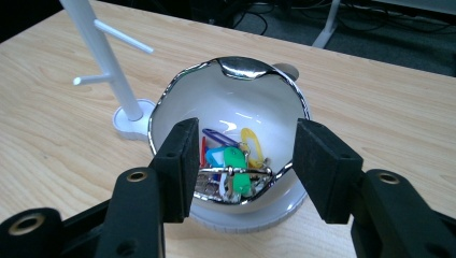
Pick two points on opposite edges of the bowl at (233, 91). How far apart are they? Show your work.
Physical size ≈ 15.2 cm
Edge pixels: (229, 57), (229, 231)
Apparent size = 231 - 57 = 174 px
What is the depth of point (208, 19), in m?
1.560
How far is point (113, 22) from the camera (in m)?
0.495
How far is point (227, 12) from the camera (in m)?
1.579
